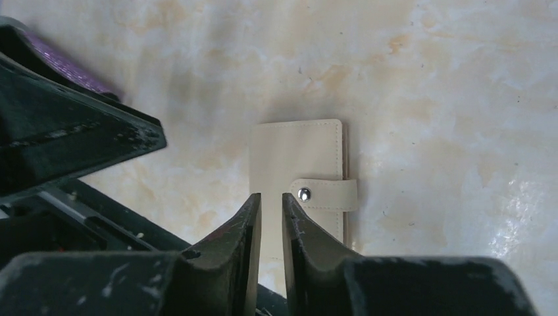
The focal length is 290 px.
Q1. To line up with the card holder at x=297, y=148, does the gripper go right or left?
A1. right

Q2. Is the direct distance between the silver snap stud at x=304, y=193 and the gripper's fingertips over 10 centimetres?
A2. no

